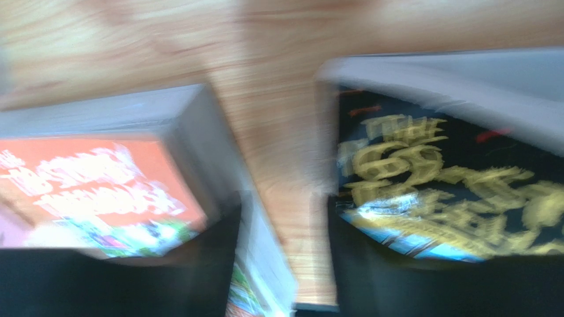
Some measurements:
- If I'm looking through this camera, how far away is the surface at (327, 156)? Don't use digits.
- Fourteen centimetres.
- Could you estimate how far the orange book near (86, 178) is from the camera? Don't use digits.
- Thirteen centimetres.
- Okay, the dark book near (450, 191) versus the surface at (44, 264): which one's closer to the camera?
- The surface at (44, 264).
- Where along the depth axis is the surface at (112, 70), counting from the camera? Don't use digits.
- Thirteen centimetres.
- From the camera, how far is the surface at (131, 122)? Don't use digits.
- Eleven centimetres.
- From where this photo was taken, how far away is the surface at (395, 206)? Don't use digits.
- Eleven centimetres.
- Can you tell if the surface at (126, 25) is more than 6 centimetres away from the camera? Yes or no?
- Yes.
